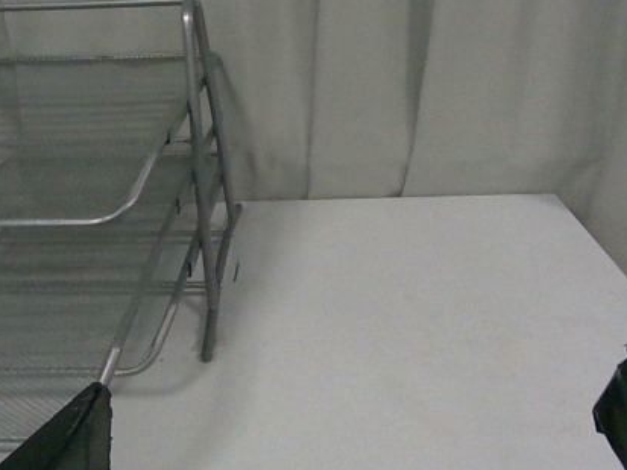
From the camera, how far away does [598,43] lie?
2.150 ft

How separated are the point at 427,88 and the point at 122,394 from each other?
1.443ft

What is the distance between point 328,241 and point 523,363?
0.805ft

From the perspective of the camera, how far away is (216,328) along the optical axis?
0.533 meters

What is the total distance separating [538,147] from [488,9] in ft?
0.571

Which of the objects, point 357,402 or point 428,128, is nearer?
point 357,402

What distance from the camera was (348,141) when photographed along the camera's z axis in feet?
2.300

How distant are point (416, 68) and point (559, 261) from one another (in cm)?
25.2

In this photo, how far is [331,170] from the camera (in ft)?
2.368

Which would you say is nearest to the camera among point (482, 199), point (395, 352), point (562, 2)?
point (395, 352)

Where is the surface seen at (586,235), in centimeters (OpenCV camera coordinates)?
(29.6, 0.1, 66.9)

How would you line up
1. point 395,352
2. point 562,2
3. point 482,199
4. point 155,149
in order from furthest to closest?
point 482,199
point 562,2
point 395,352
point 155,149

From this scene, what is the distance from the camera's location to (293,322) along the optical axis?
1.776ft

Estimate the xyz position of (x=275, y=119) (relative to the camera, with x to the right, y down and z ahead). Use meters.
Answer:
(-0.044, -0.132, 0.689)

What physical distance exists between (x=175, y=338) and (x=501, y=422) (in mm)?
273

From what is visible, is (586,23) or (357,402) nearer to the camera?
(357,402)

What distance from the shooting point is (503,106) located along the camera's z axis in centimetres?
68.5

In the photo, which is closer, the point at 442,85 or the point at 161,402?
the point at 161,402

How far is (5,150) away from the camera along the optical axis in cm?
57.4

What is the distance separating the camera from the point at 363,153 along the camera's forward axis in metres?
0.712

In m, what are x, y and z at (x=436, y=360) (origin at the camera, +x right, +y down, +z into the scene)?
(0.100, 0.103, 0.497)

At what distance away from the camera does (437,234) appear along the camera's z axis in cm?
67.1

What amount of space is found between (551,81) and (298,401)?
1.458ft
